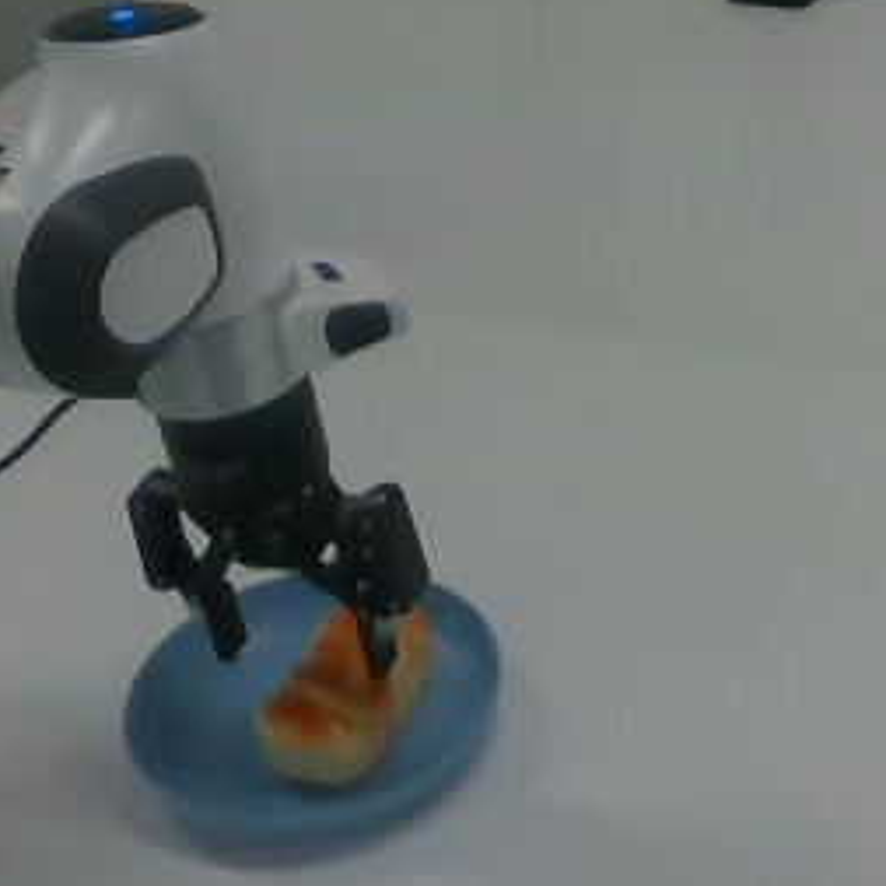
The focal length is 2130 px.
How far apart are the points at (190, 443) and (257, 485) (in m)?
0.036
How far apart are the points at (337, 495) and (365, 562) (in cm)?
4.2
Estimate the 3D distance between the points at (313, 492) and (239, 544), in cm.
5.8
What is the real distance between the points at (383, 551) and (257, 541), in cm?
6.9
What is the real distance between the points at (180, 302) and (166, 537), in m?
0.218
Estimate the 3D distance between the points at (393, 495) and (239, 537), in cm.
8.1
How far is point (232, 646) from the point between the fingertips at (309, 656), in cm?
4.3
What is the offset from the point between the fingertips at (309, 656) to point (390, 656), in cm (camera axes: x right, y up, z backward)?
4.2, 0.4, 3.3
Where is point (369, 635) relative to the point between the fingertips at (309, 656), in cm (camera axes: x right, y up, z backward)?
3.2, 1.5, 4.1
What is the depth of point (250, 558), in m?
1.036
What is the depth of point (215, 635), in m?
1.078
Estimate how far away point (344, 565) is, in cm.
102.2
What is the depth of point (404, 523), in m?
1.010
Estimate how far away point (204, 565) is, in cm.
104.3
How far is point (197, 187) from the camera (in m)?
0.883
